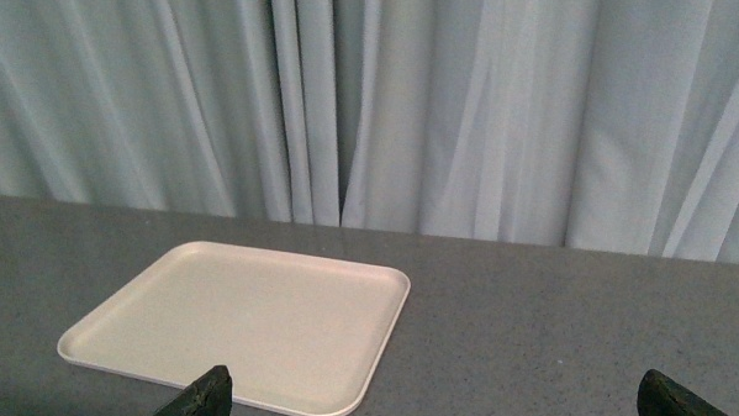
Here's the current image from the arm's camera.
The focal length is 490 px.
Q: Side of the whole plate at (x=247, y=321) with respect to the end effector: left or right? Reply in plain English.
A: Pretty sure it's left.
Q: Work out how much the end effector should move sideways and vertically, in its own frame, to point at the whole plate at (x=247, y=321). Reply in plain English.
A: Go 16.2 centimetres to the left and 22.9 centimetres down.
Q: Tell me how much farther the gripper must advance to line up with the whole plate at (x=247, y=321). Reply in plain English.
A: About 33.8 centimetres, forward only.
